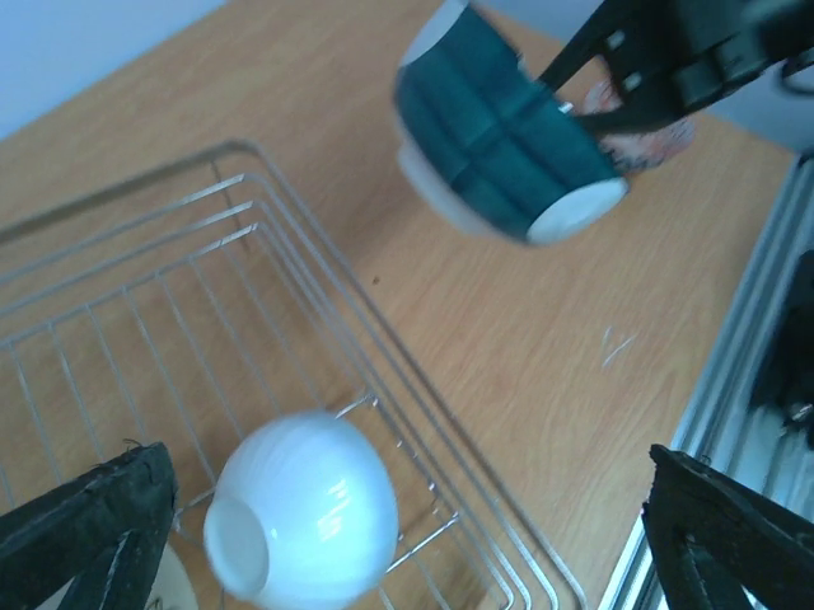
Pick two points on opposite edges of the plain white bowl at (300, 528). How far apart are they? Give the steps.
Physical size ~ 10.4 cm
Opposite edges: (207, 510), (397, 510)
Apparent size = 397 - 207 = 190 px
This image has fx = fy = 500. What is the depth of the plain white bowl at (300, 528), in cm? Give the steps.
Depth = focal length * physical size / apparent size = 500 * 10.4 / 190 = 27.4 cm
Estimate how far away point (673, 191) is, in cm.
54.2
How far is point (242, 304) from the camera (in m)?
0.442
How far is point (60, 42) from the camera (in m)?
0.510
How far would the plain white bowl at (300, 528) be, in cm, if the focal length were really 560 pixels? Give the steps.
Depth = focal length * physical size / apparent size = 560 * 10.4 / 190 = 30.7 cm
